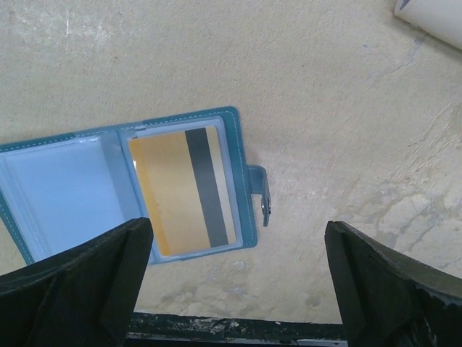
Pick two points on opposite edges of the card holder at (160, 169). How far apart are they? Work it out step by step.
Physical size ≈ 17.0 cm
Edges: (1, 216), (265, 173)
Apparent size = √((265 − 1)² + (216 − 173)²) = 267 px
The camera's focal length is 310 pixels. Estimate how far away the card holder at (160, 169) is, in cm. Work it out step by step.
Distance from the camera = focal length × physical size / apparent size = 310 × 17.0 / 267 = 19.7 cm
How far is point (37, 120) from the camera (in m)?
0.19
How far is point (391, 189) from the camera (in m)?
0.24
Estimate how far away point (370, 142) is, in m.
0.22
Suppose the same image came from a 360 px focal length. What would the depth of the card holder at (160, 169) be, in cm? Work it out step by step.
Distance from the camera = focal length × physical size / apparent size = 360 × 17.0 / 267 = 22.9 cm
